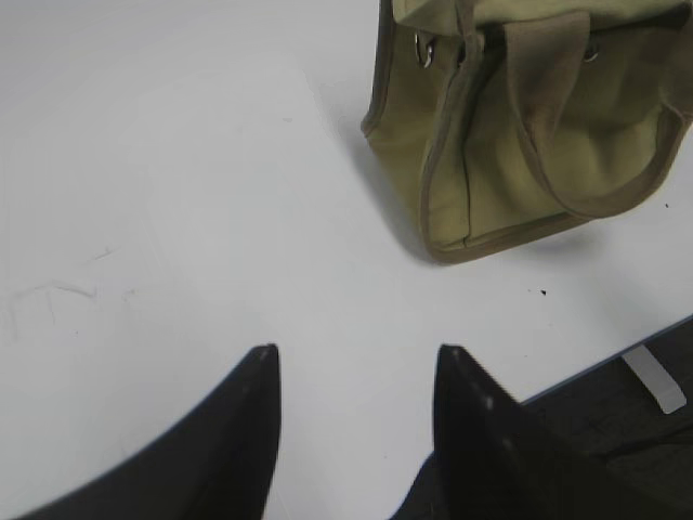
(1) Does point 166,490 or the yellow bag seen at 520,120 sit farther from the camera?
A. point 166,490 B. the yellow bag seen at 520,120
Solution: B.
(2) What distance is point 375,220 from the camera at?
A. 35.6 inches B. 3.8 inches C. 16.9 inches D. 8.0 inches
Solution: C.
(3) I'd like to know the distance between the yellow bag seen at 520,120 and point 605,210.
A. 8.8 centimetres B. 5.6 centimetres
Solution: A.
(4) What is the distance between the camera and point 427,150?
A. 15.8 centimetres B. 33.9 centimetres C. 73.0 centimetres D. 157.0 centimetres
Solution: B.
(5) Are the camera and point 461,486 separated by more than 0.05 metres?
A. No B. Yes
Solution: B.
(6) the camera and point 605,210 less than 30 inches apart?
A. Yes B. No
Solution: A.
